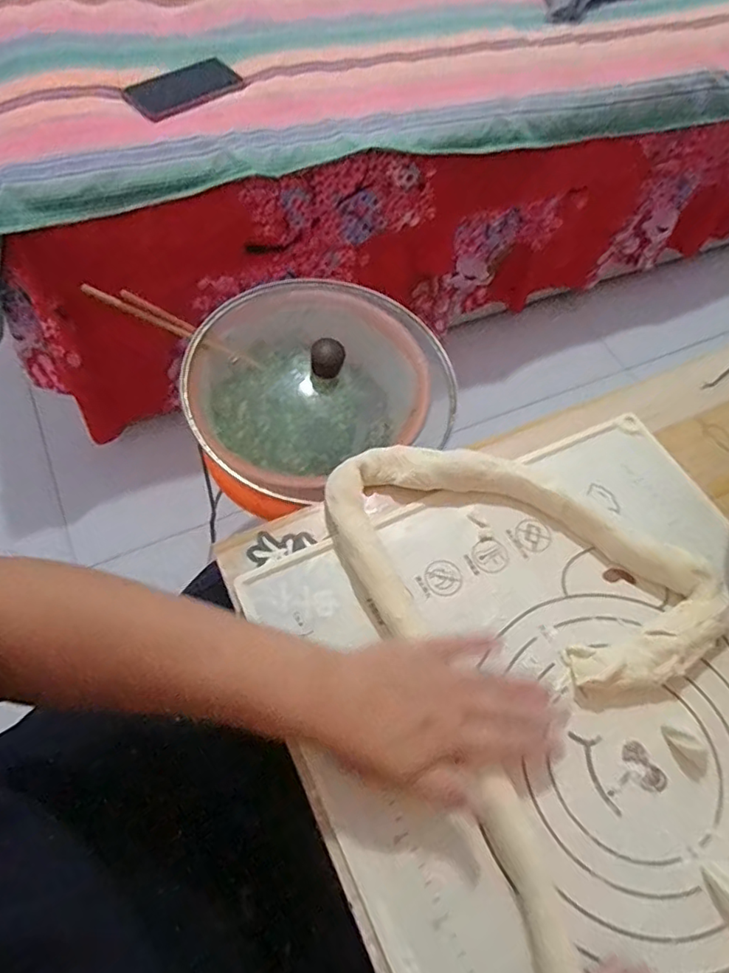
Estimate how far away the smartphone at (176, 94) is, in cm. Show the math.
Opposite edges: (133, 107), (234, 71)
Physical span parallel to the image plane ≈ 15.4 cm
Span in pixels = sqrt((234 - 133)^2 + (107 - 71)^2) = 107 px
Focal length ≈ 580 px
Distance from the camera = focal length * physical span / span in pixels = 580 * 15.4 / 107 = 83.5 cm
